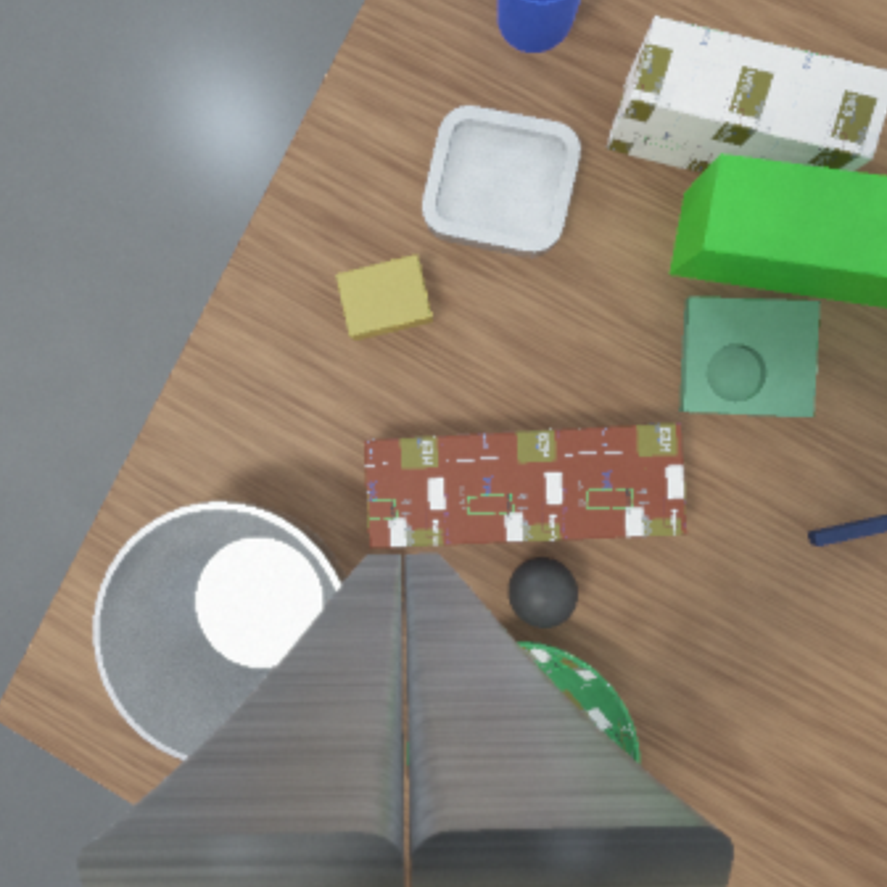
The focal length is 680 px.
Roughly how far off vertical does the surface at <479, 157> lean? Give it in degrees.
90 degrees
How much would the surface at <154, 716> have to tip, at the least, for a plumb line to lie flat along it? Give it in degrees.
6 degrees
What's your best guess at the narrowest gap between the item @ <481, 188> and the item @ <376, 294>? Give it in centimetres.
1.9 cm
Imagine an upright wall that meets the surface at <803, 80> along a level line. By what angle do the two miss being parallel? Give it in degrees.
90 degrees
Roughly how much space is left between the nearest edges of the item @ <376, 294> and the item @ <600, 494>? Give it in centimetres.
6.6 cm
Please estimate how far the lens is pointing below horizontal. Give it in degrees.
87 degrees
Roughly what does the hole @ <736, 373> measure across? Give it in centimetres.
3.6 cm
